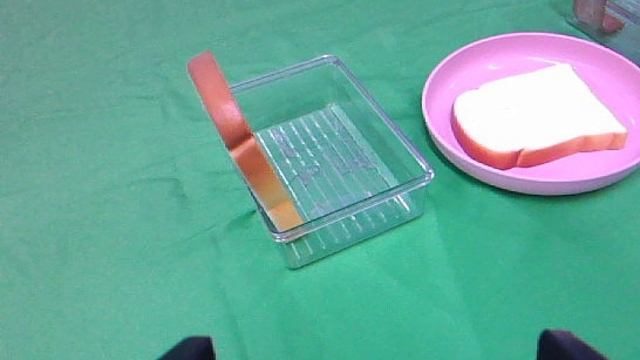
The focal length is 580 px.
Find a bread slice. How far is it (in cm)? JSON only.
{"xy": [537, 117], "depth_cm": 50.6}
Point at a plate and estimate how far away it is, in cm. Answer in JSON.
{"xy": [615, 80], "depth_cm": 54.8}
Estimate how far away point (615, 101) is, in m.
0.54
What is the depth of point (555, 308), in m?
0.41
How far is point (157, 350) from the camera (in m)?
0.41
